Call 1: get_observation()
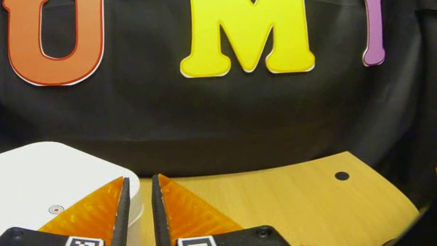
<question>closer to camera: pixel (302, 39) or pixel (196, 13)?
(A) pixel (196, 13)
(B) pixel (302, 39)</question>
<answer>A</answer>
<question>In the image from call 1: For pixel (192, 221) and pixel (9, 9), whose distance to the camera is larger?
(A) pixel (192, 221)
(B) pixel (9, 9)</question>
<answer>B</answer>
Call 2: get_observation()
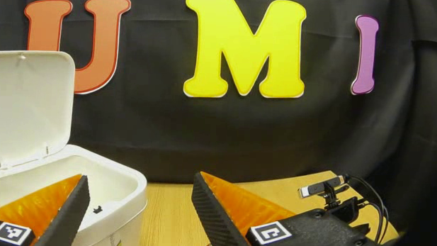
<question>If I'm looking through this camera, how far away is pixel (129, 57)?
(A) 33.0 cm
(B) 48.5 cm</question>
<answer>B</answer>
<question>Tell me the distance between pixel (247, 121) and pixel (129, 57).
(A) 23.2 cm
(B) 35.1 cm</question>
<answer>B</answer>
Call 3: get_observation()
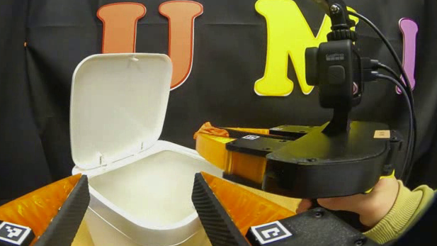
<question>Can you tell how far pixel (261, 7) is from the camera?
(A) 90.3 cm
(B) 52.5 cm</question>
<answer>B</answer>
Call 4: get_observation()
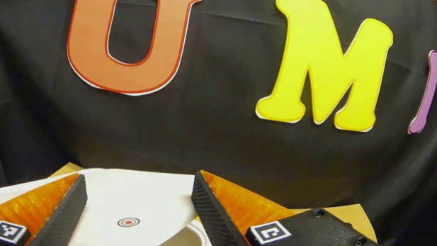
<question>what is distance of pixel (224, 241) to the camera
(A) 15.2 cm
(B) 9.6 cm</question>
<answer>B</answer>
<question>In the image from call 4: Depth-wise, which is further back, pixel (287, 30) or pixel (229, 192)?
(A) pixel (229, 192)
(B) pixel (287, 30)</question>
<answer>B</answer>
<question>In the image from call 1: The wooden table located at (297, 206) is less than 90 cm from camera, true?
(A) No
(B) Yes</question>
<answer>B</answer>
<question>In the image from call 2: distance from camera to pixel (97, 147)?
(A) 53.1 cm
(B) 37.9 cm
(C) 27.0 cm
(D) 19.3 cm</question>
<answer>A</answer>
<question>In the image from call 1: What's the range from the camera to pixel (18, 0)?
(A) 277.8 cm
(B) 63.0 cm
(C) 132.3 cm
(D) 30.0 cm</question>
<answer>D</answer>
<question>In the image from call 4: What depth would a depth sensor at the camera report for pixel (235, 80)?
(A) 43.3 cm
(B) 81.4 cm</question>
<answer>A</answer>
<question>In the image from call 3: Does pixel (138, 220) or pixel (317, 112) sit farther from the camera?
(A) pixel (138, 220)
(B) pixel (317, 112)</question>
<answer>B</answer>
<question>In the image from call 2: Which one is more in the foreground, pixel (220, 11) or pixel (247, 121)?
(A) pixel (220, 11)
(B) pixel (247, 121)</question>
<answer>A</answer>
